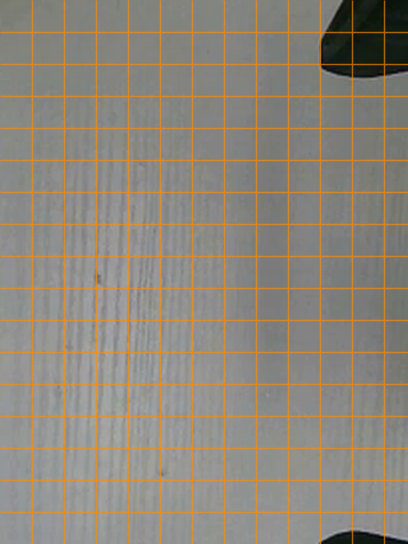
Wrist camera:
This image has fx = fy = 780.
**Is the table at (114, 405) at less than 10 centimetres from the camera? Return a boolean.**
false

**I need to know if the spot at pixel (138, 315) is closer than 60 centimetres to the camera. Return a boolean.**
true

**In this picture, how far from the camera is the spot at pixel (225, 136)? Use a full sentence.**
From where the picture was taken, the spot at pixel (225, 136) is about 28.8 centimetres away.

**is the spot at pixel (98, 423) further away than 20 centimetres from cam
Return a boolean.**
true

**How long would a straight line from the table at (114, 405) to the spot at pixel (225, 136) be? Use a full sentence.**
Between the table at (114, 405) and the spot at pixel (225, 136), the distance is 10.6 centimetres.

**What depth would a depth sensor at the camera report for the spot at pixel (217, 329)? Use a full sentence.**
In camera coordinates, the spot at pixel (217, 329) has a depth of 28.6 centimetres.

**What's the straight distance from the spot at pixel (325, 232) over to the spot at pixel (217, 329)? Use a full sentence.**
The direct distance between the spot at pixel (325, 232) and the spot at pixel (217, 329) works out to 5.3 centimetres.

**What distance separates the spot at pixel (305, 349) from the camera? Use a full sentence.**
From where the picture was taken, the spot at pixel (305, 349) is about 28.5 centimetres away.

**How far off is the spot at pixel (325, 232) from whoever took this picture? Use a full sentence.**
The depth at the spot at pixel (325, 232) is 28.6 centimetres.

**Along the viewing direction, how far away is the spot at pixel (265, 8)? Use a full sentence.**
The spot at pixel (265, 8) lies at roughly 28.9 centimetres from the camera.

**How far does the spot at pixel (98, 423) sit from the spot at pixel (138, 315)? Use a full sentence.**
The estimated distance from the spot at pixel (98, 423) to the spot at pixel (138, 315) is 4.2 centimetres.

